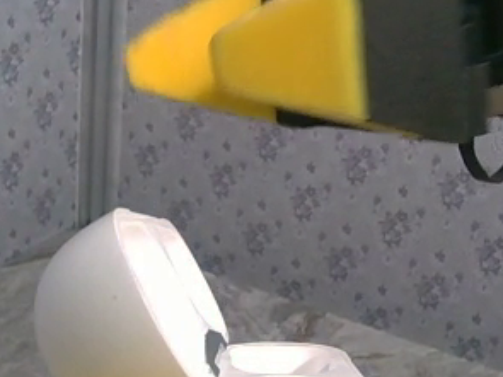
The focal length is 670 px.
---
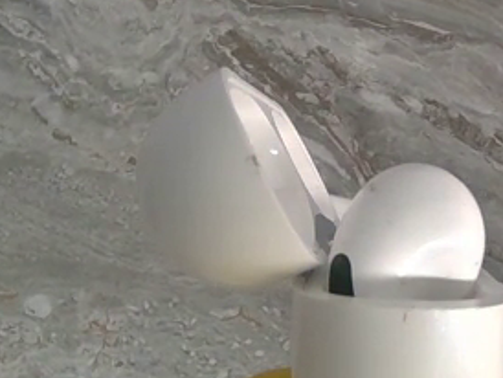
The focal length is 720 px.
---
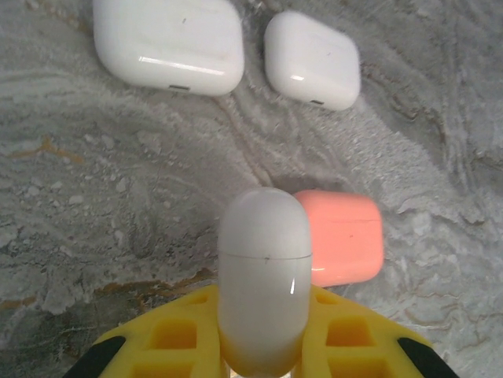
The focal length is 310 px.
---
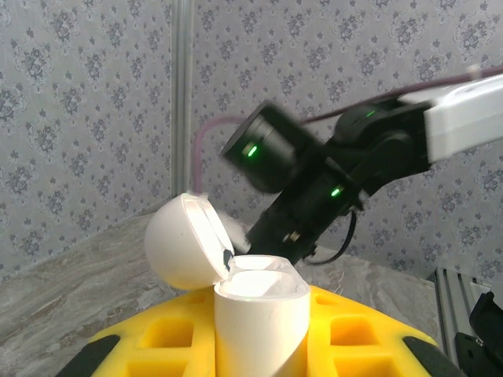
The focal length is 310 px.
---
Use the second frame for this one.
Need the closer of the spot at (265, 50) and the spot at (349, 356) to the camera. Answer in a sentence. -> Pretty sure it's the spot at (349, 356).
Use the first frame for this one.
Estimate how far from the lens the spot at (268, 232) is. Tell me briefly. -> Around 32.8 inches.
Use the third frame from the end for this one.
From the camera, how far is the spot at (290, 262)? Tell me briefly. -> Roughly 3.2 inches.
